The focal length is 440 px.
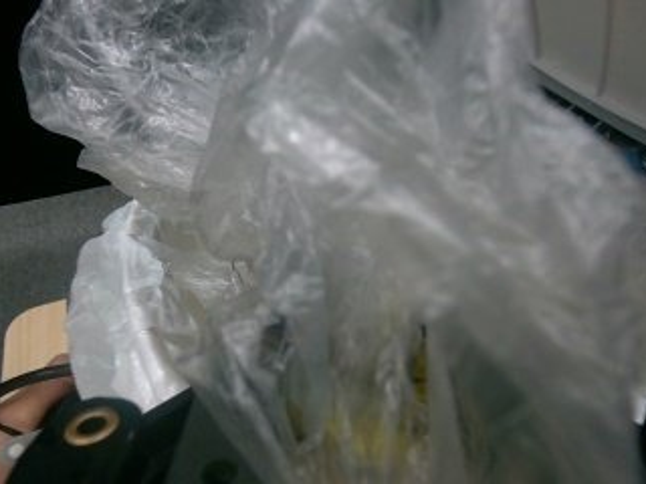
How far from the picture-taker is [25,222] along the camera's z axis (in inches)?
50.48

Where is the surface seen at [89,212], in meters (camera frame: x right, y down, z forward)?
(-0.713, -0.089, 1.317)

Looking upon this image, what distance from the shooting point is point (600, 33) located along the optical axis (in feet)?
0.51

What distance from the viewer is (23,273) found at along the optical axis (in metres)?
1.17

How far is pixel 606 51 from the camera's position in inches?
6.31

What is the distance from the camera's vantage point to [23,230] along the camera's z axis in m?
1.26

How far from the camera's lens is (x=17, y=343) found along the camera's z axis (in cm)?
38.9

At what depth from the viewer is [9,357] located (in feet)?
1.25

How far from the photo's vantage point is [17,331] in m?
0.40

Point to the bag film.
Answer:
(368,251)

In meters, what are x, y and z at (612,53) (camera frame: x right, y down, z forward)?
(0.104, -0.068, 0.160)
